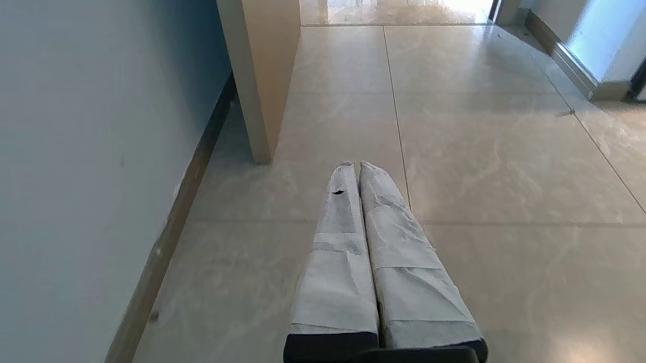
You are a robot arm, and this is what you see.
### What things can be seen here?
Gripper fingers, tiled floor, walls, baseboards, door or panel

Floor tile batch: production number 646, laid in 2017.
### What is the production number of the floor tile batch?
646

### What depth does the camera see the spot at pixel <233, 105> at in m? Number only.
1.35

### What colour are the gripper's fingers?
They are whitish grey, with black at the base.

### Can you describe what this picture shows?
A gripper with two pale, wrapped fingers points down over a shiny tiled floor, with a wall on the left and the edge of a door or panel ahead.

### Distance from camera to the spot at pixel <309, 14> minus distance to the spot at pixel <187, 222>: what is it in m? Number only.
0.99

### So how far away from us is the wall at <65, 154> in this picture in m? Number only.
0.56

### how far the wall at <65, 154> from the spot at pixel <187, 222>
Use m. Number only.
0.42

